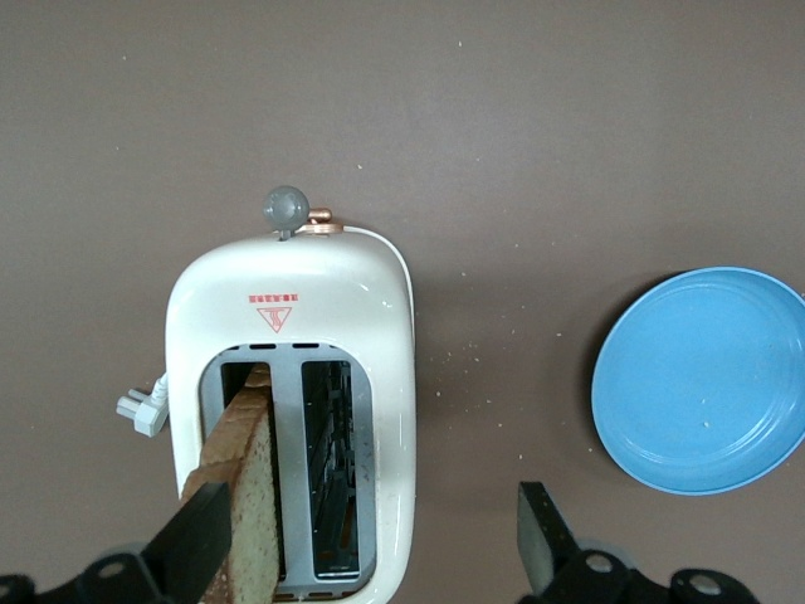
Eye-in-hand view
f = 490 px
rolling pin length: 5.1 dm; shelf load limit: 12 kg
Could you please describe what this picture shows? A white toaster with a slice of bread in one slot sits on a brown surface scattered with crumbs, with a blue plate to the right and two dark gripper fingers at the bottom edge.
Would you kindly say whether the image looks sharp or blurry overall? Mostly sharp
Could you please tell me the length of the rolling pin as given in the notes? 5.1 dm
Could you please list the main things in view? Toaster, bread, blue plate, white plug, crumbs, gripper fingers
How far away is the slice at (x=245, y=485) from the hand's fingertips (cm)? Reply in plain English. The gap between the jaw tips and the slice at (x=245, y=485) is about 8.1 cm.
